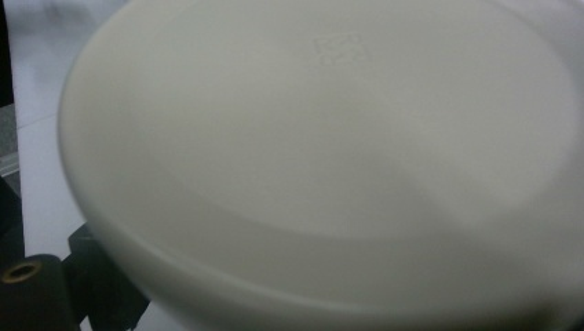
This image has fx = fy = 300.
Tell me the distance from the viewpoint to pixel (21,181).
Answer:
0.172 m from the camera.
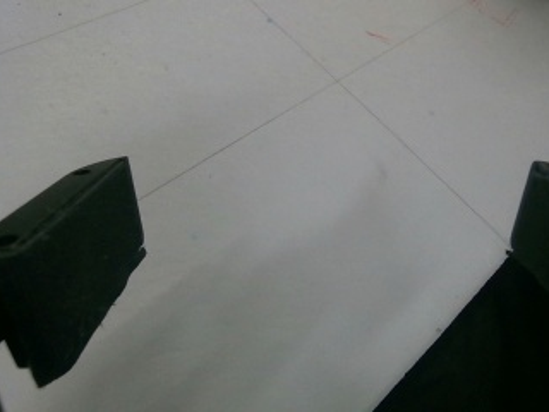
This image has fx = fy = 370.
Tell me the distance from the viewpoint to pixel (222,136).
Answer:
0.153 m from the camera.
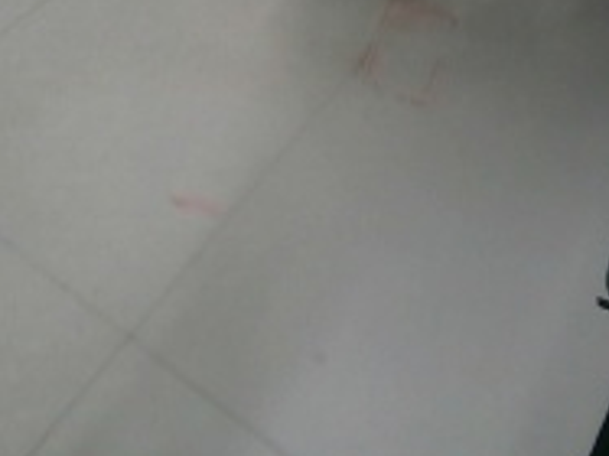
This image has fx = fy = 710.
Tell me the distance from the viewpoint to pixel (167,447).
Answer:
0.158 m from the camera.
